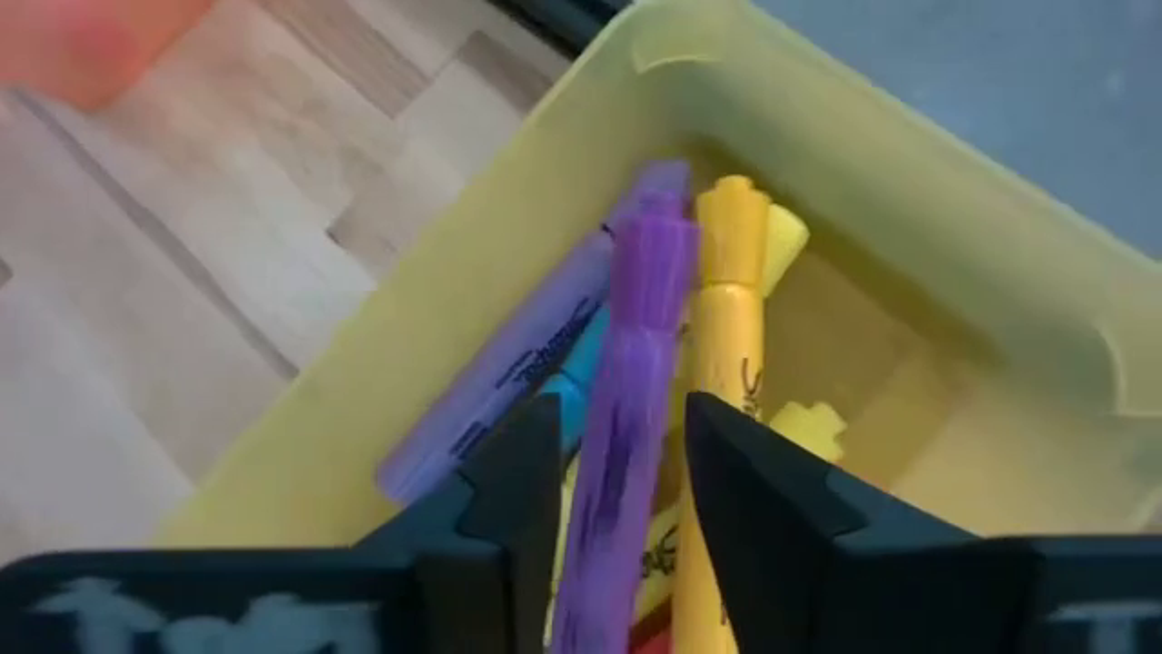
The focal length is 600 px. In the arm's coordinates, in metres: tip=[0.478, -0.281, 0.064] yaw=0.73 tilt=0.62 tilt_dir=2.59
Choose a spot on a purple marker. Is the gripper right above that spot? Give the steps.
Purple marker: pixel (625, 418)
Where the gripper would land: (644, 428)
Offset right in the image ≈ -0.004 m
Offset up in the image ≈ 0.002 m
Image right, in the arm's axes = (cos(yaw), sin(yaw)) = (cos(0.73), sin(0.73)) = (0.745, 0.667)
Image up, in the arm's axes = (-sin(yaw), cos(yaw)) = (-0.667, 0.745)
Move = offset right · image right + offset up · image up = -0.004 · (0.745, 0.667) + 0.002 · (-0.667, 0.745) = (-0.004, -0.001) m
Target = tip + move = (0.478, -0.281) + (-0.004, -0.001) = (0.474, -0.282) m
Distance to move = √((-0.004)² + (-0.001)²) = 0.004 m
Lined up (within 0.02 m)? 0.004 < 0.02, so yes
